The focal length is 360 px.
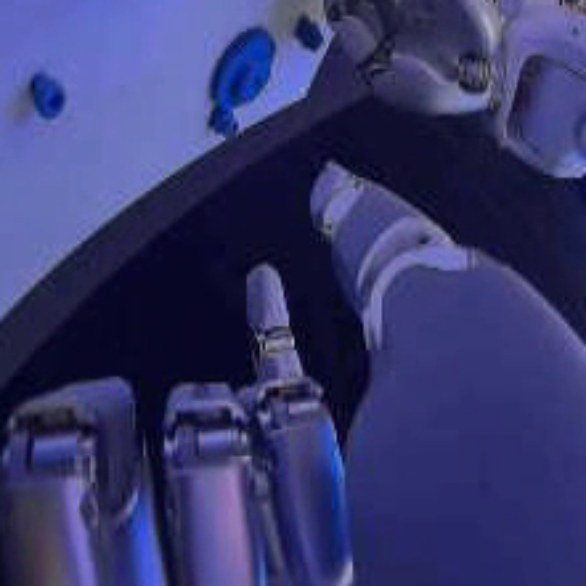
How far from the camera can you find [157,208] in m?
0.339

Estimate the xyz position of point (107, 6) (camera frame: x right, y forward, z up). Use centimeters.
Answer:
(-9.0, 14.1, 10.7)

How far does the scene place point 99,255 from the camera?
0.301 m

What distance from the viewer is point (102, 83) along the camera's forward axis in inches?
6.86

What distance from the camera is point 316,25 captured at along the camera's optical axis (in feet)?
0.982

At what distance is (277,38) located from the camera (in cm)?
28.9

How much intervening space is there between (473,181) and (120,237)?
1.397 m

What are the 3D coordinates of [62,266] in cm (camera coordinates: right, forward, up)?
(-18.5, 26.0, 2.1)

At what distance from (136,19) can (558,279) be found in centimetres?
179.9

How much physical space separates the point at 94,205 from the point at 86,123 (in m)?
0.067

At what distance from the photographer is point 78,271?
284 mm

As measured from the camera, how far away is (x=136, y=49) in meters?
0.178

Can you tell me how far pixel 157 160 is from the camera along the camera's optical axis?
0.277 meters

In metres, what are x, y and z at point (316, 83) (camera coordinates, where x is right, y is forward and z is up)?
(0.024, 0.443, 0.220)

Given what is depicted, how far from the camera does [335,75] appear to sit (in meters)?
0.467
